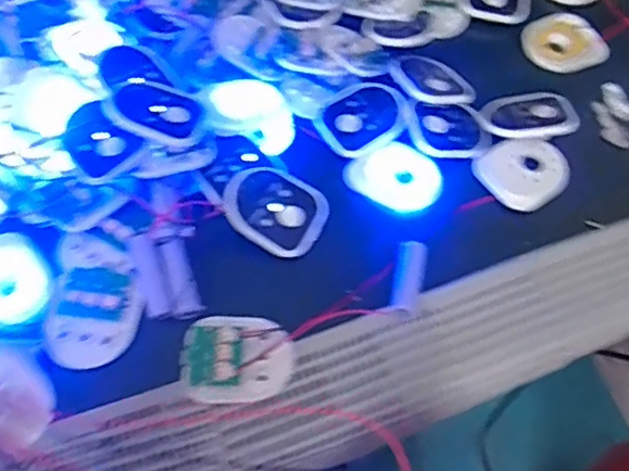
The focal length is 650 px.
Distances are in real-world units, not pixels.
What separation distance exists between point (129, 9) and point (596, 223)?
349 mm

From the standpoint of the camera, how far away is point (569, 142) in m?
0.448

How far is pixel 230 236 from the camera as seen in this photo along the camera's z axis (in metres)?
0.400

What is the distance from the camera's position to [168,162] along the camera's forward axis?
15.23 inches

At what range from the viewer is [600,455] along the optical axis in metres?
0.960

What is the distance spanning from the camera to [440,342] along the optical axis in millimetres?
369

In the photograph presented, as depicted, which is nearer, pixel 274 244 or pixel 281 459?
pixel 281 459

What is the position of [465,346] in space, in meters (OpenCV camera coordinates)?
(0.086, 0.063, 0.368)

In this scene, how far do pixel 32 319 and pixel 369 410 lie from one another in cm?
19.4

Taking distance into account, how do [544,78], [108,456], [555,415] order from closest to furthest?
1. [108,456]
2. [544,78]
3. [555,415]

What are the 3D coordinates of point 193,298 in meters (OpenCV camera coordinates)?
(-0.069, 0.036, 0.369)

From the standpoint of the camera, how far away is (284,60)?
0.444 meters

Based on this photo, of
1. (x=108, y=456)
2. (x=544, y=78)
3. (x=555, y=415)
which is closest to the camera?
(x=108, y=456)

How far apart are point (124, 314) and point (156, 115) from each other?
0.117m

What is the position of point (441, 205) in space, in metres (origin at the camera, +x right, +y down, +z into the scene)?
(0.081, -0.019, 0.414)

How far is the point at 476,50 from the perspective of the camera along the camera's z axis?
0.491 m

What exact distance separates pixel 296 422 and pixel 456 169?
194mm

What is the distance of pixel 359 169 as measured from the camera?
1.394 ft

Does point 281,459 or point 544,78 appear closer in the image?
point 281,459

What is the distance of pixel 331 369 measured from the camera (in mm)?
360

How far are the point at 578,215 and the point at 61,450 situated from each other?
1.105 feet

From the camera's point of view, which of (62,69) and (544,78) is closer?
(62,69)

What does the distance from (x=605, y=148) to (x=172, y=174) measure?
296 mm
